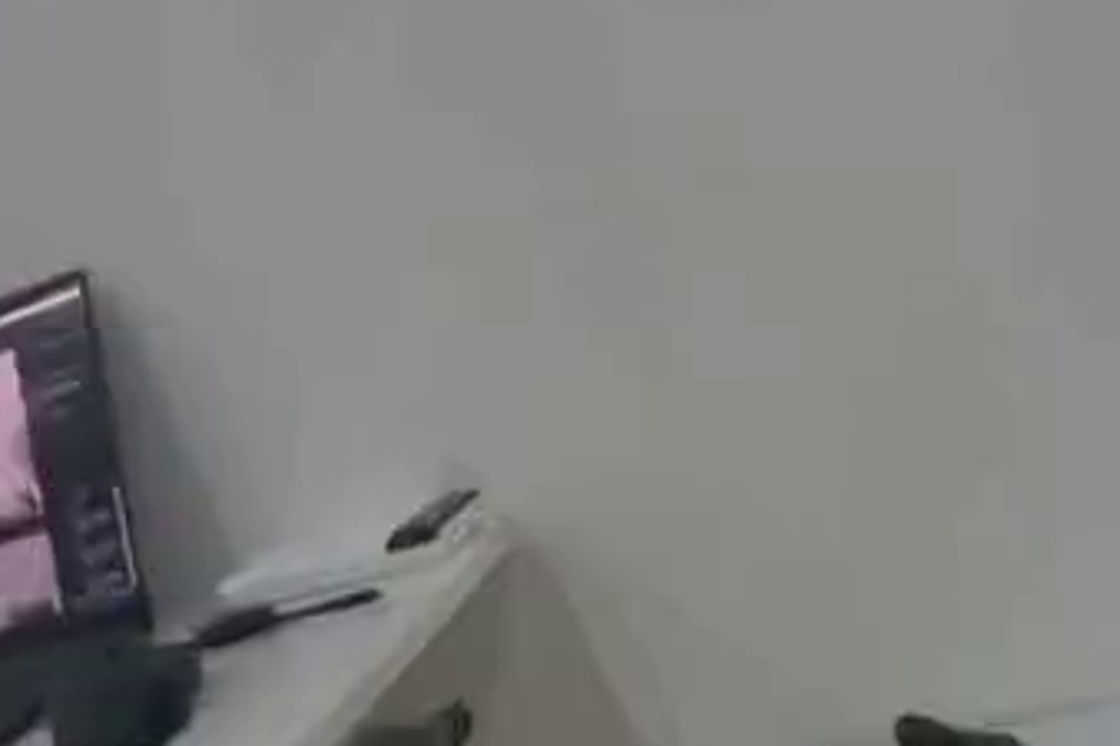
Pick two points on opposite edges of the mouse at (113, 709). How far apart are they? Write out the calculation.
True size ≈ 7.6 cm
Edge pixels: (55, 739), (200, 667)
Size in the image = √((200 − 55)² + (739 − 667)²) = 162 px
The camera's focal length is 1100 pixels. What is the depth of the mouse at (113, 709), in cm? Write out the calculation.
Depth = focal length × true size ÷ size in the image = 1100 × 7.6 ÷ 162 = 51.6 cm
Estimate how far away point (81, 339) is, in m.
0.749
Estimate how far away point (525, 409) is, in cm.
71.0
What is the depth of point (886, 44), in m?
0.604
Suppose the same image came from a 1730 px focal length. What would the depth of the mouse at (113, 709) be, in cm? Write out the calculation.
Depth = focal length × true size ÷ size in the image = 1730 × 7.6 ÷ 162 = 81.2 cm
